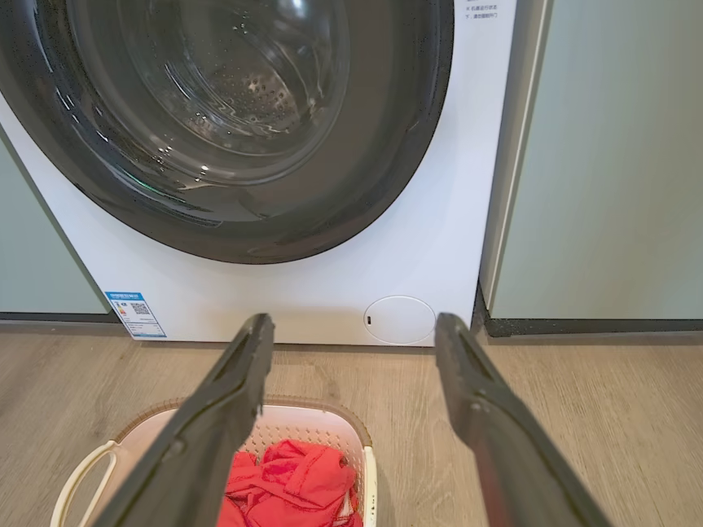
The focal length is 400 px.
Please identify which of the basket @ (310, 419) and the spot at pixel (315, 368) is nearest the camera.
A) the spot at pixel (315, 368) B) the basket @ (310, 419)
B) the basket @ (310, 419)
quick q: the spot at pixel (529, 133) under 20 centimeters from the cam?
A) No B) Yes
A) No
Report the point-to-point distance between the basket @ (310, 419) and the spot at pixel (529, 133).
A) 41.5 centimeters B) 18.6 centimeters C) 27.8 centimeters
A) 41.5 centimeters
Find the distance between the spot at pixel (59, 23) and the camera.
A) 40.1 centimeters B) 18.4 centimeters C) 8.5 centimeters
A) 40.1 centimeters
